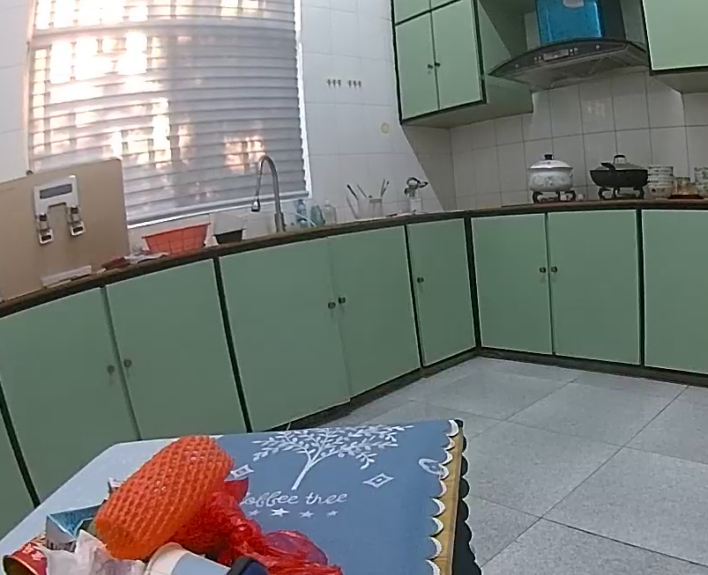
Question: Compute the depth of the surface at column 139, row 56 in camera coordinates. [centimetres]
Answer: Along the camera's viewing axis, the surface at column 139, row 56 is 225.2 cm out.

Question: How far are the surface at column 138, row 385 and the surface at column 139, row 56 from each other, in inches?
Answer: Straight-line distance, the surface at column 138, row 385 to the surface at column 139, row 56: 59.6 in.

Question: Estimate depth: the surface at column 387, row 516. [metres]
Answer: The range from the camera to the surface at column 387, row 516 is 0.469 m.

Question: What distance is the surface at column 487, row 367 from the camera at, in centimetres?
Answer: The camera sees the surface at column 487, row 367 at a depth of 265.6 cm.

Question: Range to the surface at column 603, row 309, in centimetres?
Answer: The camera is separated from the surface at column 603, row 309 by 222.2 cm.

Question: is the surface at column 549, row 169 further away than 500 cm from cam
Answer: nope

